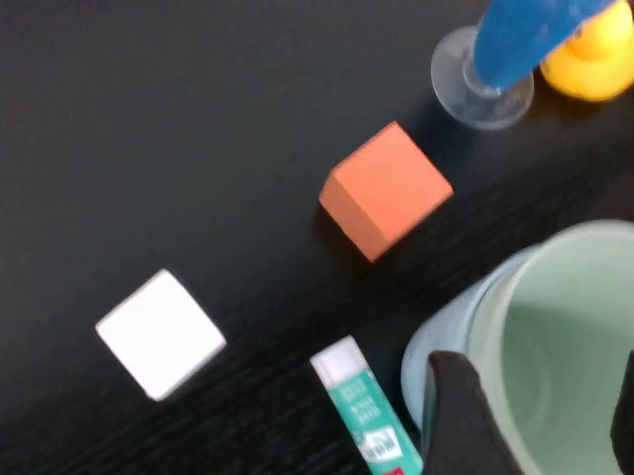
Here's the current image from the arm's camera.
Prompt: If the green cup were spun around to face directly away from the orange cube at (387,187), which side of the picture would it be facing, left or right?
Response: right

Prompt: If this photo were rotated 360 degrees, which side would the green cup be on, right or left?
Response: right

Prompt: Compared with the orange cube at (387,187), does the green cup have more room between it and the photo's bottom edge?
Response: no

